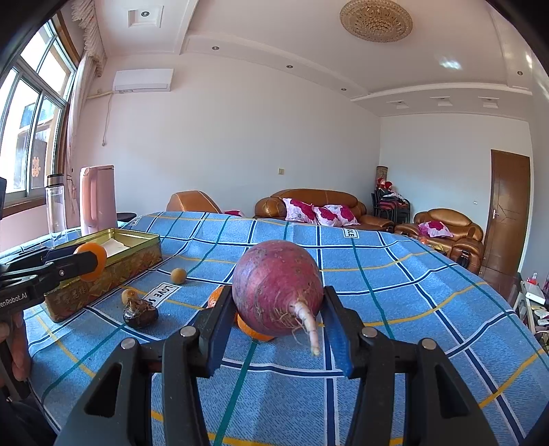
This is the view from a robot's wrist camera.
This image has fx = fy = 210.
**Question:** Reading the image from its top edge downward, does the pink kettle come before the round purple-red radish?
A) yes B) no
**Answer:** A

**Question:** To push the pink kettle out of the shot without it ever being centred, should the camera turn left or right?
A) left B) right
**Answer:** B

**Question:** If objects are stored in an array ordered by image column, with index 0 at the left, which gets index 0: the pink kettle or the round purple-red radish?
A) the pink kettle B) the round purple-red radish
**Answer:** A

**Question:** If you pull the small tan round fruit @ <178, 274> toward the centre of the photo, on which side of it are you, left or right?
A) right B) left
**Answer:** A

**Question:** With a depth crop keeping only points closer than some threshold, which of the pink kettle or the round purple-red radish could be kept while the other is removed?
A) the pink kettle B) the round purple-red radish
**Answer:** B

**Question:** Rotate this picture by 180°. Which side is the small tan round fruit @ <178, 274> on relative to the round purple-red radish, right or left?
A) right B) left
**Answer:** A

